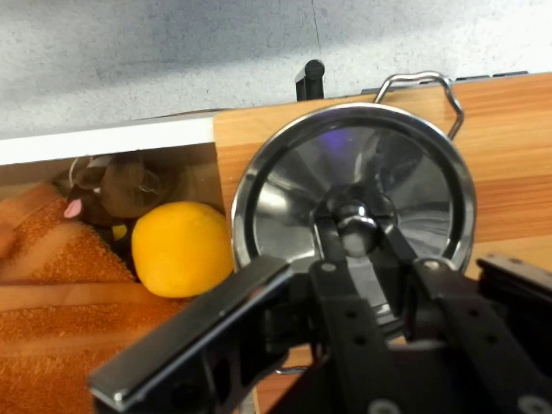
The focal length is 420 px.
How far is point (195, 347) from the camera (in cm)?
9.1
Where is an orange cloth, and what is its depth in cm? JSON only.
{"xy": [39, 306], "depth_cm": 22.6}
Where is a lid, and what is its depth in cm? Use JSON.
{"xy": [361, 145], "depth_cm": 16.4}
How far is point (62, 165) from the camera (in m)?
0.28
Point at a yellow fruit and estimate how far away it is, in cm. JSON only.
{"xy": [180, 237], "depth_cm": 25.1}
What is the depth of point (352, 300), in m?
0.11
